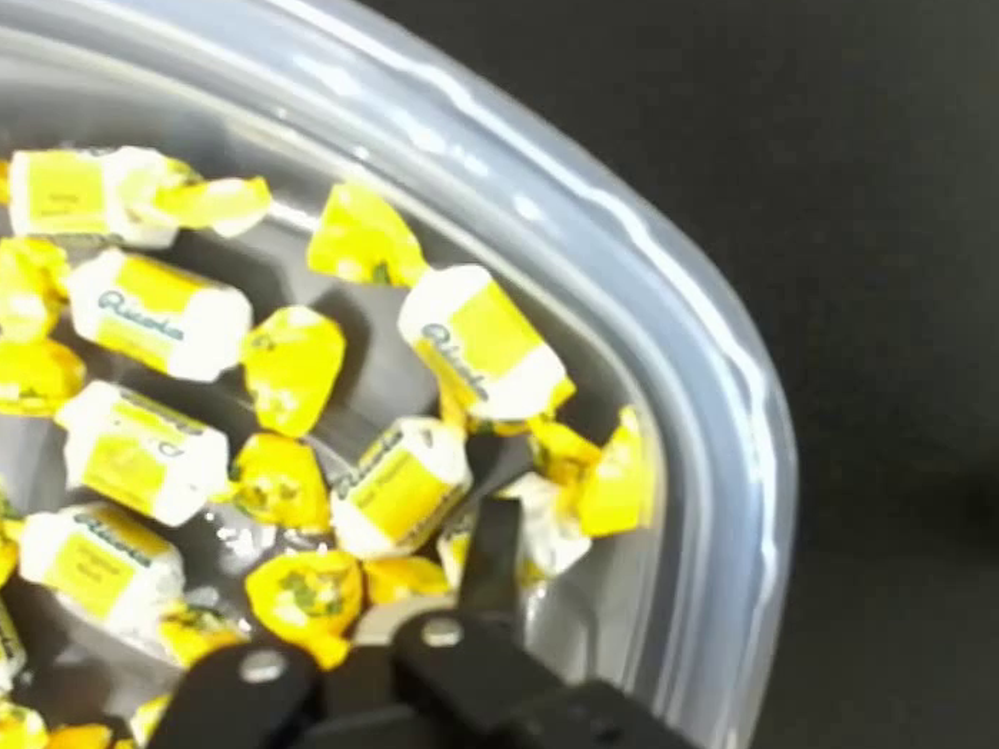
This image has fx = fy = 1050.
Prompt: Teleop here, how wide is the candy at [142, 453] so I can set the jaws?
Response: Approx. 1.7 centimeters.

